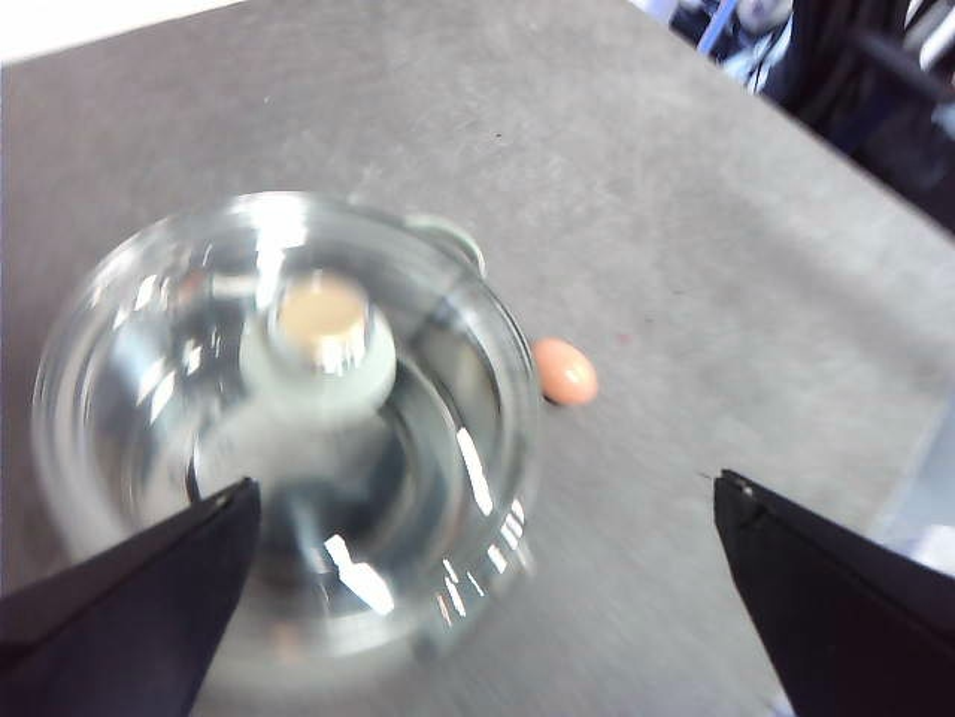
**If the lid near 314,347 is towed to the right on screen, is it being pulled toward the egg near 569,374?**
Yes.

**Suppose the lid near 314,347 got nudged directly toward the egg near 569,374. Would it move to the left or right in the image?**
Right.

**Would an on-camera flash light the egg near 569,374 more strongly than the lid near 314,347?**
No.

